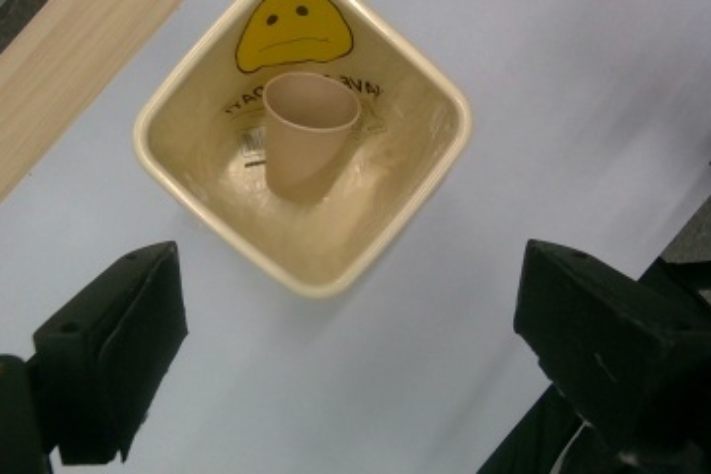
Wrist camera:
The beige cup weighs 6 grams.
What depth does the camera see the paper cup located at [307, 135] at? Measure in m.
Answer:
0.291 m
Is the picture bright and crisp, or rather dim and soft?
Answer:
It is rather dim and slightly soft, though the main objects are still easy to make out.
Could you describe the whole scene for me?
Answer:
A cream-coloured square bin with rounded corners sits on a pale surface, with a plain beige cup inside it. A yellow face with a flat, frown-like mouth appears upside down from its usual smiling way on the bin's inner wall, above some lettering. Two dark gripper fingers reach in from the lower left and right, and a strip of light wood crosses the upper left corner.
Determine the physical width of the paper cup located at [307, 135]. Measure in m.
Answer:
0.063 m
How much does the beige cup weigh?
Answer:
6 grams
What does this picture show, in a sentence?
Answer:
It shows a gripper's view down onto a cream square bin holding a beige cup on a pale surface.
